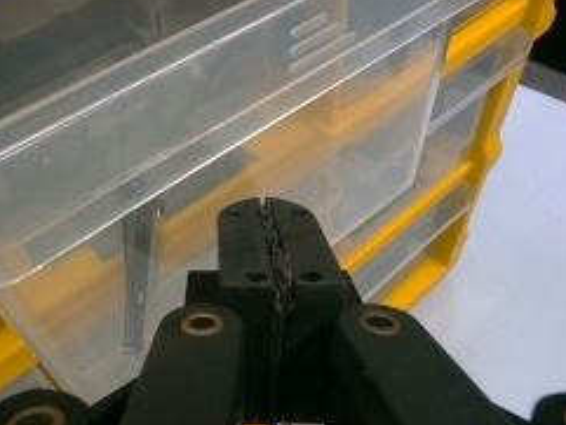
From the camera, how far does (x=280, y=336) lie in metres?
0.084

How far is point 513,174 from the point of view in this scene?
46.5 centimetres

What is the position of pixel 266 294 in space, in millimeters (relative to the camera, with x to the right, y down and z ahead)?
(-3, 13, 83)

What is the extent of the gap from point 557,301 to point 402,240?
0.167 meters

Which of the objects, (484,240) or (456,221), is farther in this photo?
(484,240)

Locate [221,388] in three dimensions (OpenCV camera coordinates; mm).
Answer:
(-8, 22, 62)

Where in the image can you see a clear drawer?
(127, 120)

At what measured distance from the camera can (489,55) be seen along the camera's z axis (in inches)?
9.52

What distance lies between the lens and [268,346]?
0.084 meters

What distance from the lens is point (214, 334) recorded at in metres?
0.072

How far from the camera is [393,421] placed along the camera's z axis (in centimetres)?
6.1

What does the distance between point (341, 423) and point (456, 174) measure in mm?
244

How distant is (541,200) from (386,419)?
0.432 meters

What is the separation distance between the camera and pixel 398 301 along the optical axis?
1.164 ft

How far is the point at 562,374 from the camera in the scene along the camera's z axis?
34.9cm

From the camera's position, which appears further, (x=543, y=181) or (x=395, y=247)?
(x=543, y=181)

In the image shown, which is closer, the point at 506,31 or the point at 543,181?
the point at 506,31
